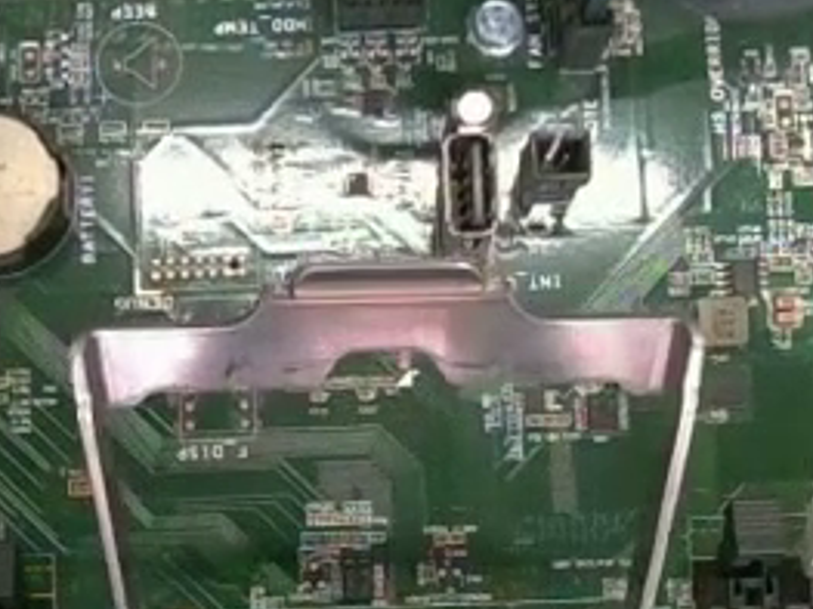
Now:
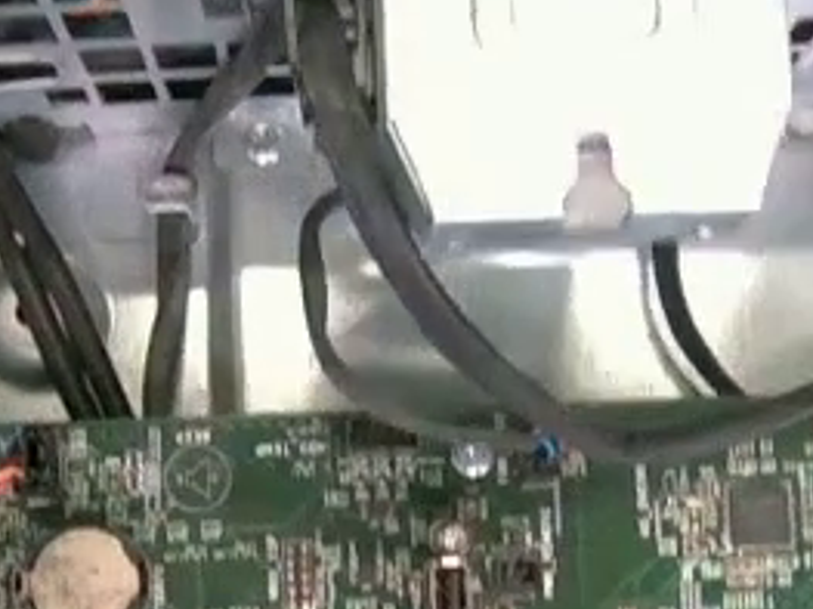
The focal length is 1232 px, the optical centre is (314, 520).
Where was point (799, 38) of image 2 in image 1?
out of view
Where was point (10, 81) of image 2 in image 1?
out of view
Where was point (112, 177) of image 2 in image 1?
out of view
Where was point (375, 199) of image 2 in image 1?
out of view
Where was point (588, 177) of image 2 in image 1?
out of view
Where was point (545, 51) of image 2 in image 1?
out of view
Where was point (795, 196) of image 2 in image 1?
out of view
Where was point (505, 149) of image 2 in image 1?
out of view
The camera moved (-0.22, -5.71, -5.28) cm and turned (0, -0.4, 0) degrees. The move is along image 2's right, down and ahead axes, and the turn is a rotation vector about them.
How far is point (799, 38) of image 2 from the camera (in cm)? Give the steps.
Match in image 1: out of view, so can't triangulate
Estimated depth ≈ 21.7 cm
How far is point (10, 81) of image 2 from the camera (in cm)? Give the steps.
Match in image 1: out of view, so can't triangulate
Estimated depth ≈ 22.4 cm
